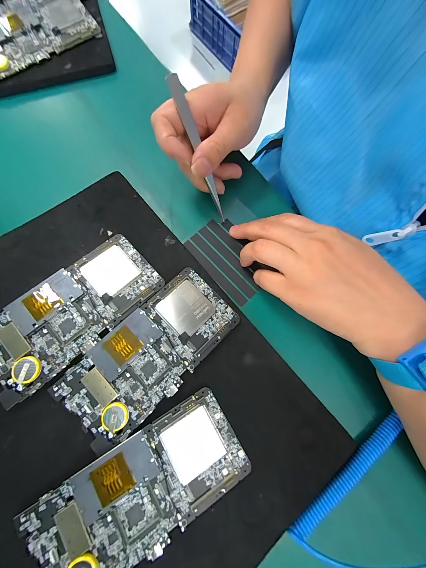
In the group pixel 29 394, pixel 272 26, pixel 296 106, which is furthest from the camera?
pixel 272 26

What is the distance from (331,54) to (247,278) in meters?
0.190

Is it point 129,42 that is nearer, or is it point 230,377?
point 230,377

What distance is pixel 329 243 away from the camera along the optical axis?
167mm

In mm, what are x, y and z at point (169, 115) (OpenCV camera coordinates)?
(-37, -135, 171)

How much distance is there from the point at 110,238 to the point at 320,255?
190mm

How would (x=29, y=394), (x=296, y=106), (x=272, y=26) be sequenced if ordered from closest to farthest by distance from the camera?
(x=29, y=394) < (x=296, y=106) < (x=272, y=26)

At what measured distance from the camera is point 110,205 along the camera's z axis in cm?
22.2

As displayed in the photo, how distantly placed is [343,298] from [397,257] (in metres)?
0.071

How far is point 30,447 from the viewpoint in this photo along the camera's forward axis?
154mm

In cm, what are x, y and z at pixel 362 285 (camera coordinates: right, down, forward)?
(10.4, 0.1, 15.7)

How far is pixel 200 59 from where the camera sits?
1.155 meters

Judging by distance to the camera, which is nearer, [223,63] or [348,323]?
[348,323]

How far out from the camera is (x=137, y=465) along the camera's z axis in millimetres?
154

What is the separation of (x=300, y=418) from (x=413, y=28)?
28.7 centimetres

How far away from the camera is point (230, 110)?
183 millimetres

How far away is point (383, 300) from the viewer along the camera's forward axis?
15.3 centimetres

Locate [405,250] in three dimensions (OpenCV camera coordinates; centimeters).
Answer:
(15.1, -2.6, 17.9)

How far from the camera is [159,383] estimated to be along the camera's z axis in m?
0.178

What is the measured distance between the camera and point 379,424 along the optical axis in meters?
0.200

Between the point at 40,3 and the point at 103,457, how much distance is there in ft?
1.701

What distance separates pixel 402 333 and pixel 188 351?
0.505 ft
